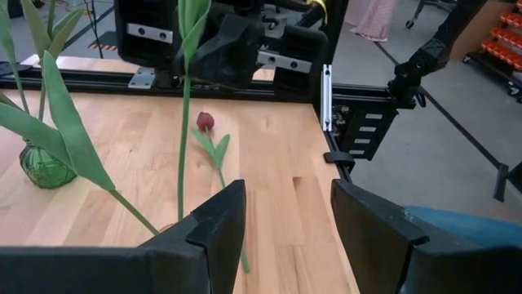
The axial distance from the jaws to the green leaf seen at column 87, row 166 is 8 cm.
Relative to the gripper, the green leaf seen at column 87, row 166 is on the left.
